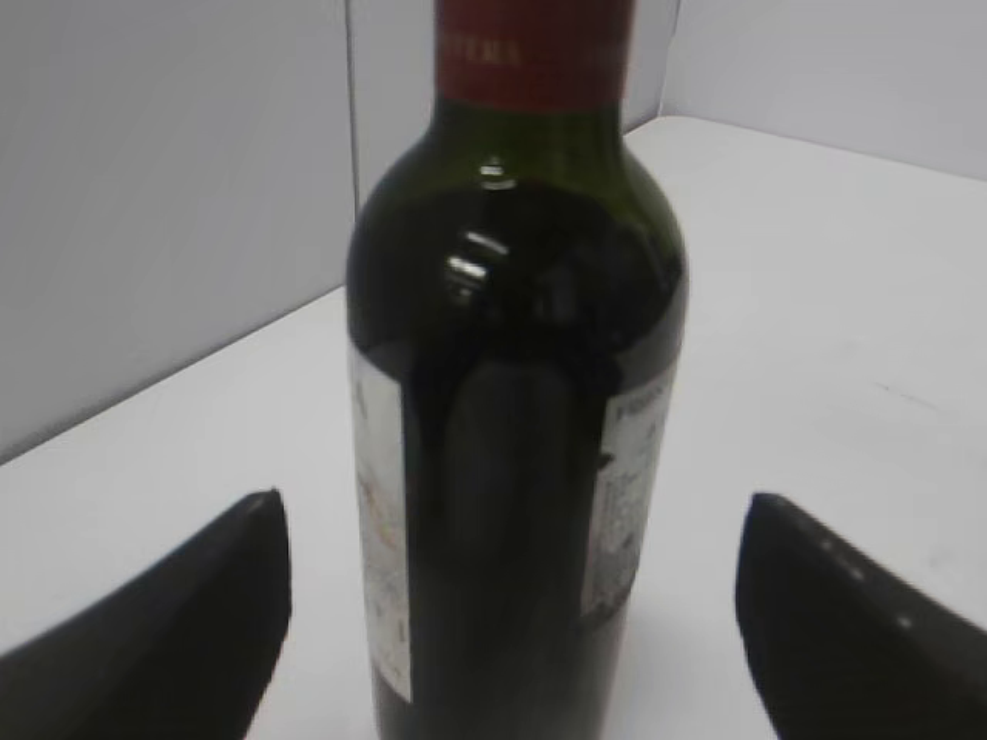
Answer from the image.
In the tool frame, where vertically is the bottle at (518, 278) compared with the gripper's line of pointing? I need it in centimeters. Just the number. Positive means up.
4.5
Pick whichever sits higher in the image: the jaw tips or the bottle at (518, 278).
the bottle at (518, 278)
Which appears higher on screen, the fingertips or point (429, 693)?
the fingertips
